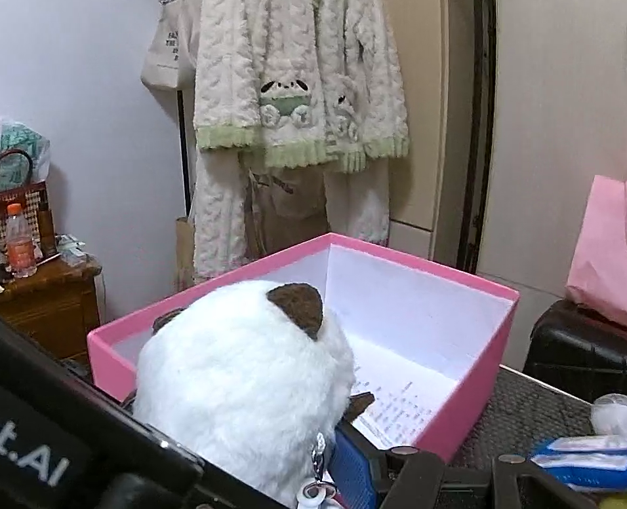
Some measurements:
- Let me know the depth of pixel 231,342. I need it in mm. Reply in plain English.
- The distance from the camera to pixel 231,342 is 134 millimetres.
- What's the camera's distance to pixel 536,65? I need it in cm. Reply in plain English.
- Measured from the camera, pixel 536,65 is 96.1 centimetres away.
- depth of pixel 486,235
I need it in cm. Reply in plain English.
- Seen from the camera, pixel 486,235 lies at a depth of 113.9 centimetres.
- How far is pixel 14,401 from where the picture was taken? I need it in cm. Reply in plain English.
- Along the camera's viewing axis, pixel 14,401 is 4.5 centimetres out.
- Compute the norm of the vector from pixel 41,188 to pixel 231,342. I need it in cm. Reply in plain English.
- A straight line from pixel 41,188 to pixel 231,342 would be 127.4 centimetres long.
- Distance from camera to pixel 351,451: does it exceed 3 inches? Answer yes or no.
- Yes.
